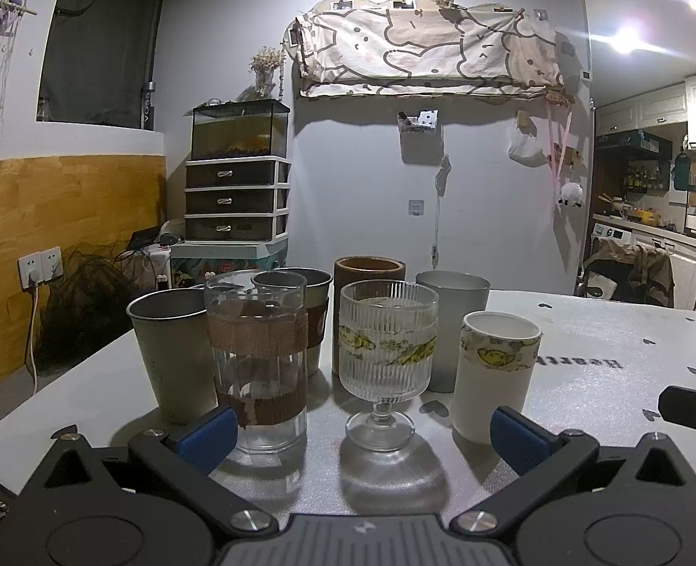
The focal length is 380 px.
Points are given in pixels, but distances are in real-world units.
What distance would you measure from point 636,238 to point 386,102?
7.258 feet

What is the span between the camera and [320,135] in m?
1.32

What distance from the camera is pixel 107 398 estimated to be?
1.066 ft

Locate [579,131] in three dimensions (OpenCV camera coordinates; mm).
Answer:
(840, -585, 1153)

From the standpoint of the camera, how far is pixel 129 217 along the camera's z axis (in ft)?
4.07

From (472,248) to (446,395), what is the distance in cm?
106.4

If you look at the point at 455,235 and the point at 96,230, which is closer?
the point at 96,230

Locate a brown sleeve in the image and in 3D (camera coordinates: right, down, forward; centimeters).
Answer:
[259, 332], at (-5.9, 3.2, 24.9)

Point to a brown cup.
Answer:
[368,273]

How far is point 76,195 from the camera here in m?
0.96

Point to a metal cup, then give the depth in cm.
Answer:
(172,351), 27.2 cm

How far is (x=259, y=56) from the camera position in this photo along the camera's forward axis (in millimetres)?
1168

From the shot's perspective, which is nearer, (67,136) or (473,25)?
(67,136)

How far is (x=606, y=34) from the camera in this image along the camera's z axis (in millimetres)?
1414

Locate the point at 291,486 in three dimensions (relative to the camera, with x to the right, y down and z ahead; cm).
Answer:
(-4.1, 14.1, 24.0)

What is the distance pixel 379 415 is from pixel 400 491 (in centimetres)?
7.4

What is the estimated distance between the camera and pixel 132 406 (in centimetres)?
31.7

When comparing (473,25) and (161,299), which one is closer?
(161,299)

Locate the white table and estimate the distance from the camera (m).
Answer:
[622, 356], 0.448 m

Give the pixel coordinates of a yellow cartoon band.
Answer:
(495, 358)

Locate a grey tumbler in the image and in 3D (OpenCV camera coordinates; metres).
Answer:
[450,325], at (0.096, 0.039, 0.351)

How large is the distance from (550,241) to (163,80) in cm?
169.3

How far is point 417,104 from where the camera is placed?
4.075 ft
